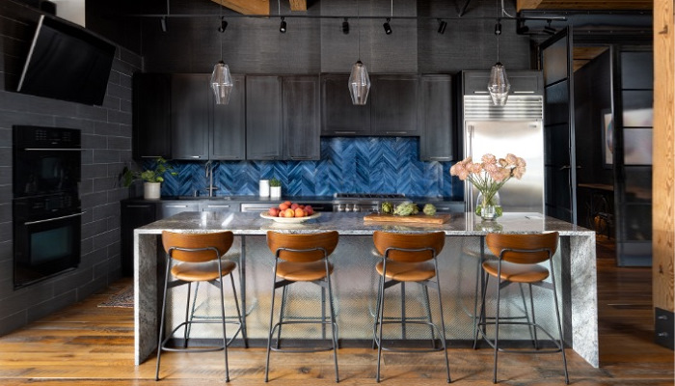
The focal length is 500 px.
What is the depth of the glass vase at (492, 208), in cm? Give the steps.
Endpoints: (496, 192), (496, 218)
True span: about 20.3 cm
Apparent span = 218 - 192 = 26 px
Depth = focal length * true span / apparent span = 500 * 20.3 / 26 = 390.4 cm
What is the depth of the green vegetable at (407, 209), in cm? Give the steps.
Endpoints: (393, 209), (418, 208)
True span: about 19.7 cm
Apparent span = sqrt((418 - 393)^2 + (209 - 208)^2) = 25 px
Depth = focal length * true span / apparent span = 500 * 19.7 / 25 = 394.0 cm
